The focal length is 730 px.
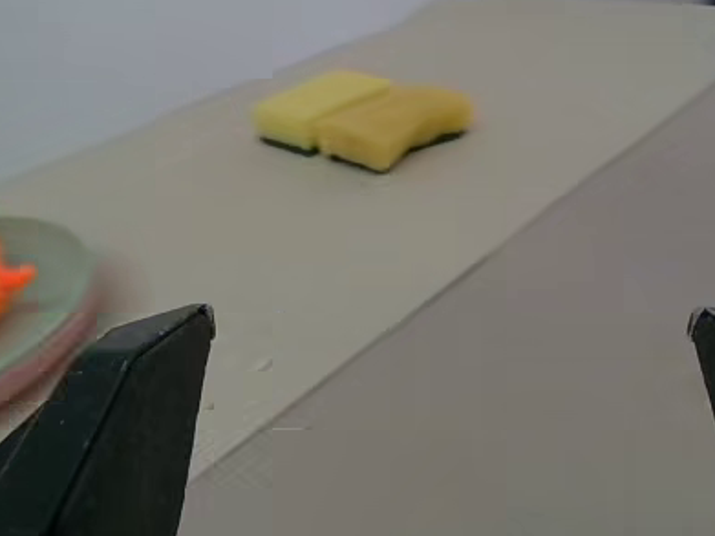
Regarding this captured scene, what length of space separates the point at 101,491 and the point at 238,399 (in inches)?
11.15

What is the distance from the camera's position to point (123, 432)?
0.234 feet

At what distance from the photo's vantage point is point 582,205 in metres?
0.446

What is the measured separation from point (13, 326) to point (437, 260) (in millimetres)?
231

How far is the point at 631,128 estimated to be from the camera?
0.536m

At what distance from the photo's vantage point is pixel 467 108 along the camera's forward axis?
1.862 ft

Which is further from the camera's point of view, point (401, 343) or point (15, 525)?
point (401, 343)

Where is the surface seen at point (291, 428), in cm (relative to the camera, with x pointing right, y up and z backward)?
(-2.9, -7.1, -31.9)

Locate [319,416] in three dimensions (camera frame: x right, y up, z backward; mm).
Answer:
(-17, -66, -323)

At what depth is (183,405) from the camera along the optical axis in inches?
3.55

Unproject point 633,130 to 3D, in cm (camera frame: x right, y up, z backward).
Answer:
(20.6, 10.2, -53.2)

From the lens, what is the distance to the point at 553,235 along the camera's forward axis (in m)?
0.421

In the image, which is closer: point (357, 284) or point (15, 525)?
point (15, 525)

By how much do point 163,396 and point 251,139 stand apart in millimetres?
574

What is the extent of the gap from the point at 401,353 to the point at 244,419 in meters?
0.081

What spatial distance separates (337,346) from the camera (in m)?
0.366

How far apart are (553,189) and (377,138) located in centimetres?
13.3

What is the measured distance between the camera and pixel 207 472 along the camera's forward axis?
0.307 meters

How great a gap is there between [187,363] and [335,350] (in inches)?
10.73

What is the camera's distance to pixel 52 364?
14.12 inches
